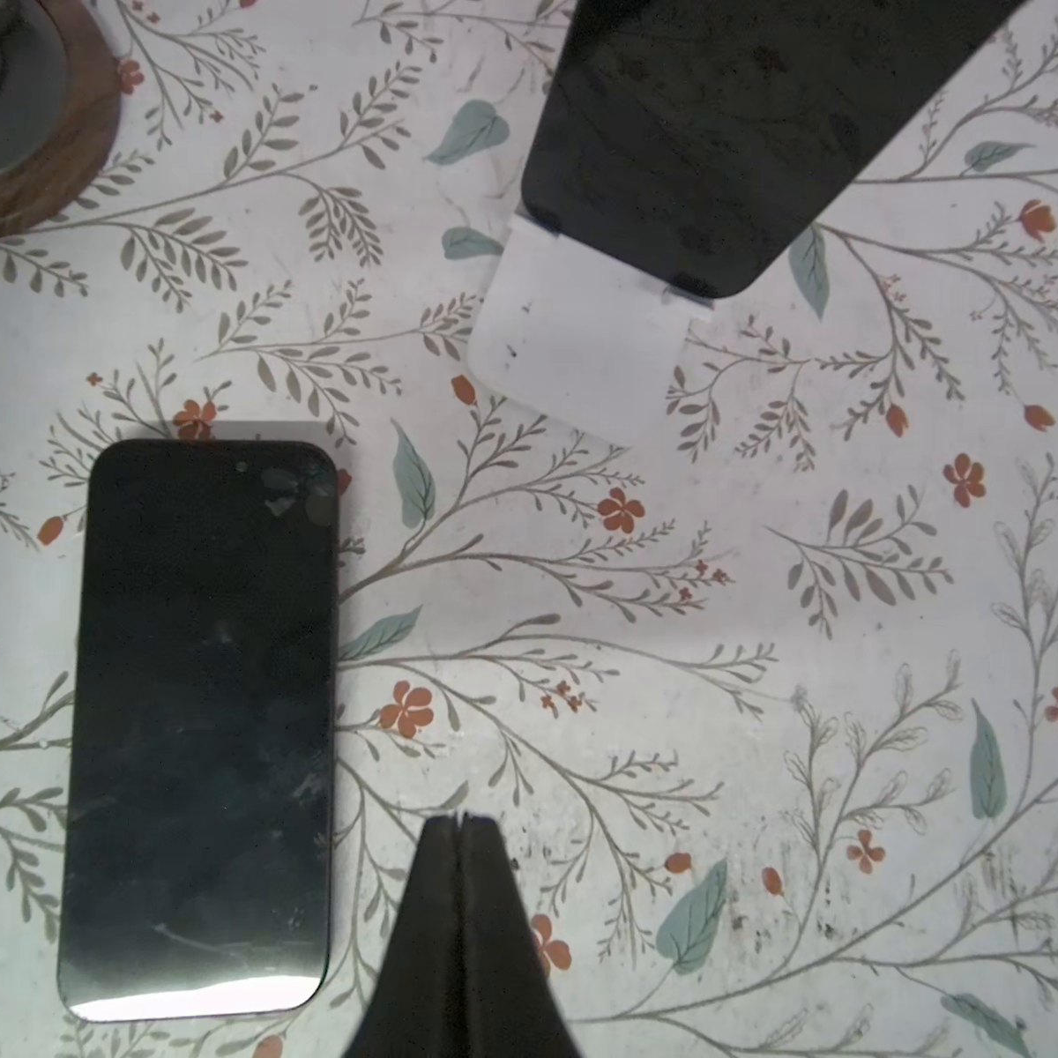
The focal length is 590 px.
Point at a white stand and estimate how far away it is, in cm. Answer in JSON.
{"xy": [583, 324], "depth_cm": 19.4}
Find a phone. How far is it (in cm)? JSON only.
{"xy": [200, 758], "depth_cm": 16.3}
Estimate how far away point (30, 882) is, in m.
0.162
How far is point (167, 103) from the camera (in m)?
0.198
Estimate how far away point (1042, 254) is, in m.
0.227
